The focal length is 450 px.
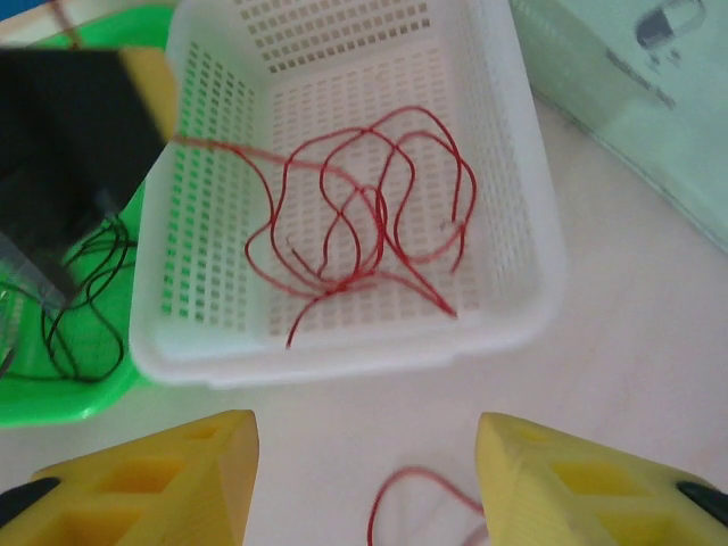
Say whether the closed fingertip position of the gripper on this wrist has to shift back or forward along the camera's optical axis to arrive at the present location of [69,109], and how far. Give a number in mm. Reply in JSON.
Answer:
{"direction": "forward", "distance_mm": 48}

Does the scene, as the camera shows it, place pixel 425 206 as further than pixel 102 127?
Yes

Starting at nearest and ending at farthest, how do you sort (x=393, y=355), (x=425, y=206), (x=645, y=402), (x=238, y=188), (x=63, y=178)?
(x=63, y=178) → (x=393, y=355) → (x=645, y=402) → (x=425, y=206) → (x=238, y=188)

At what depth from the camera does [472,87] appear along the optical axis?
343 mm

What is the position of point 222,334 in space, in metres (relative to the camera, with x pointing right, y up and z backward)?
(-0.105, -0.047, -0.336)

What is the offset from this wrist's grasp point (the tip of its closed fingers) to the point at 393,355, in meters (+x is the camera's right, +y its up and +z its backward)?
(0.015, -0.009, -0.138)

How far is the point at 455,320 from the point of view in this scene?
32.5 cm

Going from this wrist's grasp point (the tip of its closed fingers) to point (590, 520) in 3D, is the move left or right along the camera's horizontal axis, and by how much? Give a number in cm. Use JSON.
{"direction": "right", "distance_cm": 2.8}

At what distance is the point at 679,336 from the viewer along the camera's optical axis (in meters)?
0.284

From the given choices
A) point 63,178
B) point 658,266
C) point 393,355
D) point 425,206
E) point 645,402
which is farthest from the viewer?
point 425,206

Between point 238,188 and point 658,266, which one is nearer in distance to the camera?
point 658,266

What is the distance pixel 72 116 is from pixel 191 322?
0.194m

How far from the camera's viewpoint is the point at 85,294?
43.8 centimetres

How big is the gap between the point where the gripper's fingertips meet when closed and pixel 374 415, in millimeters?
243

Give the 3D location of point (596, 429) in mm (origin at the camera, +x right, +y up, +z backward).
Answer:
(149, -99, -282)

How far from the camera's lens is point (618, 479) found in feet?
0.225

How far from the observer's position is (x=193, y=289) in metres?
0.326

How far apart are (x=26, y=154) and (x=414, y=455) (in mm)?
277

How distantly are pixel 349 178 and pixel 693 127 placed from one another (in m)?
0.244

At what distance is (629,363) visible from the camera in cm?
28.8

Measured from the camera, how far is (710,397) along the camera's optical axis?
26.9 centimetres

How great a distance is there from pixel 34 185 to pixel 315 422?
26.0 centimetres

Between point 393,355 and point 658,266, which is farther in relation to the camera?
point 658,266

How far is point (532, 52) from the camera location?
32.8cm

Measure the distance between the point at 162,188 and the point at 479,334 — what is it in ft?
0.809

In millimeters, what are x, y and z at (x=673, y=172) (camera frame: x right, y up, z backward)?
(197, 63, -279)

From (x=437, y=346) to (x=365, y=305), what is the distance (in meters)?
0.129
